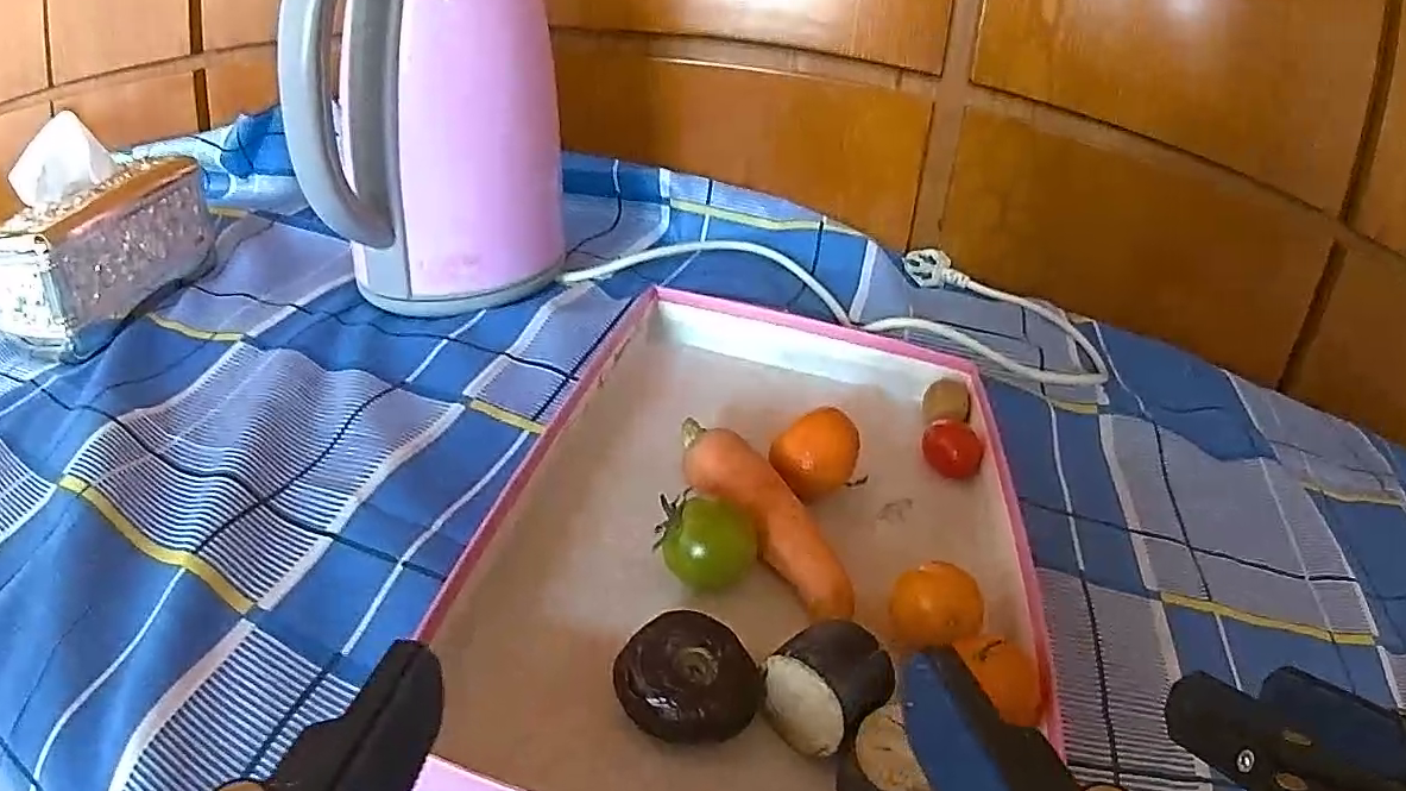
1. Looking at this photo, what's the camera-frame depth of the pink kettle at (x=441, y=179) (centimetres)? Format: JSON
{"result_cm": 37.5}
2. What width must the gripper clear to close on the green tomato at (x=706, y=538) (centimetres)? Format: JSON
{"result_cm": 3.4}
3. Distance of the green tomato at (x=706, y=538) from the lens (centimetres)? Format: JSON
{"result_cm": 24.4}
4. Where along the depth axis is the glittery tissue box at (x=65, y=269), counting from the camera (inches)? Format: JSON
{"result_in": 13.6}
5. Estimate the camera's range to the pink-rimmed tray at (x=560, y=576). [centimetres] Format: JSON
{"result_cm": 25.6}
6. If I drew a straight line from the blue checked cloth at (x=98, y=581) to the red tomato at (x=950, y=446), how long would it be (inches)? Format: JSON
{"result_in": 14.9}
